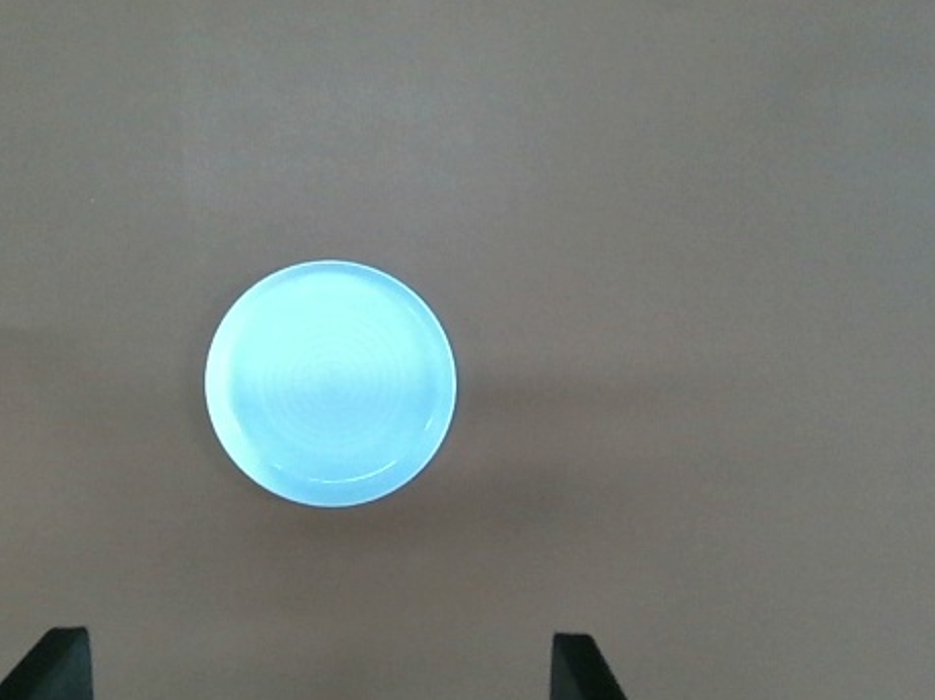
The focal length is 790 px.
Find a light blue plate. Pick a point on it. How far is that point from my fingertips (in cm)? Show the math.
Where the fingertips would meet: pixel (329, 652), depth ≈ 16.4 cm
Light blue plate: pixel (331, 372), depth ≈ 59.0 cm
Ahead = object depth - fingertip depth = 59.0 - 16.4 = 42.6 cm
Right of the fingertips ≈ -2.6 cm
Down from the fingertips ≈ -5.6 cm
Distance = √(ahead² + right² + down²) = √(42.6² + (-2.6)² + (-5.6)²) = 43.0 cm
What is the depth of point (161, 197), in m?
0.573
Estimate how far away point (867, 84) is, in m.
0.565
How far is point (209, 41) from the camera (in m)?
0.556
